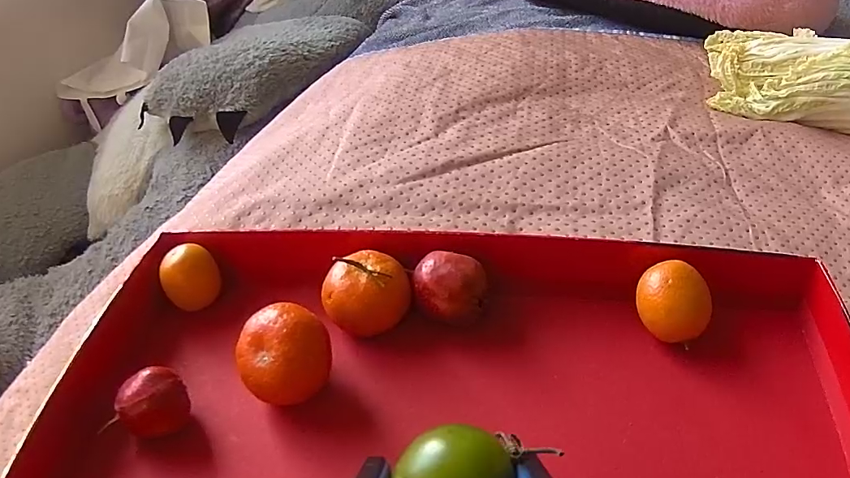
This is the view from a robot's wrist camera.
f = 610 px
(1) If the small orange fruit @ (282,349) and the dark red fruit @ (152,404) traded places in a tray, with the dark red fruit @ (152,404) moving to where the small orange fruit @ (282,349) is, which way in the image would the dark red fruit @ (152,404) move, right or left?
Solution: Right
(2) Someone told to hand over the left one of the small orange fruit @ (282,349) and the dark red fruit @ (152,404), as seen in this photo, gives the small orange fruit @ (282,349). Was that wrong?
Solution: Yes
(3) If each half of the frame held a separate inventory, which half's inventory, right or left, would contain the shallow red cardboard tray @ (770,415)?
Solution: Right
